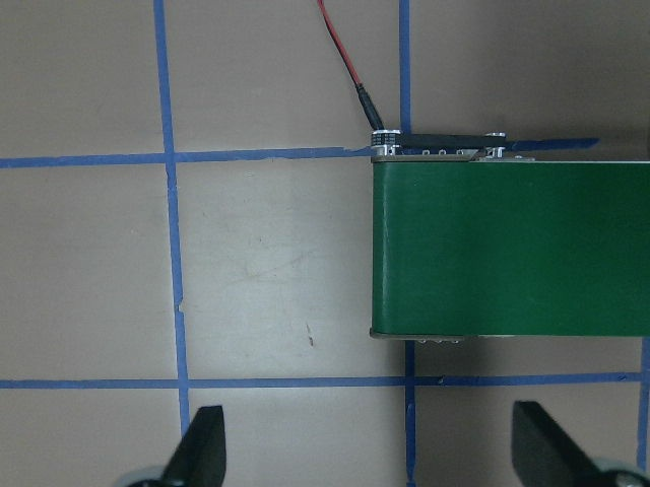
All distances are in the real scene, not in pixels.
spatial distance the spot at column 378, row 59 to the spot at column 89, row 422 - 49 centimeters
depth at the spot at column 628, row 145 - 46 centimeters
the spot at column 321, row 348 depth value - 49 centimeters
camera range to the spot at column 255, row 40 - 46 centimeters
